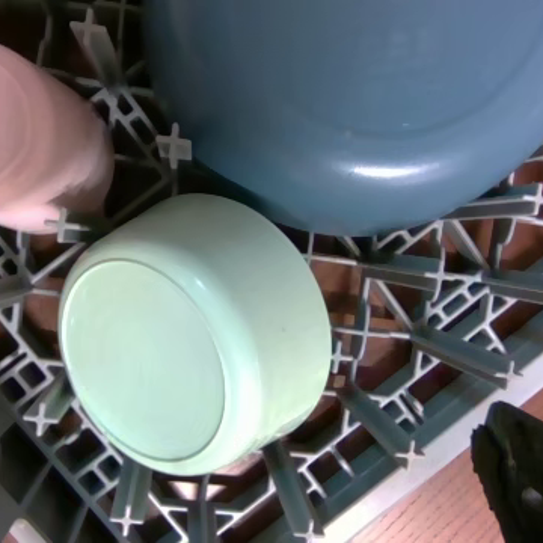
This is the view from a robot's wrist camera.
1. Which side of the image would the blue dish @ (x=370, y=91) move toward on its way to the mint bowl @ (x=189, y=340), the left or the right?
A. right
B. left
B. left
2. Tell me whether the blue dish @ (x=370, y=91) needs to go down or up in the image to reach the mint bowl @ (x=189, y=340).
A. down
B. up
A. down
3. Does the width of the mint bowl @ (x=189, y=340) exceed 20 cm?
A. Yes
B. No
B. No
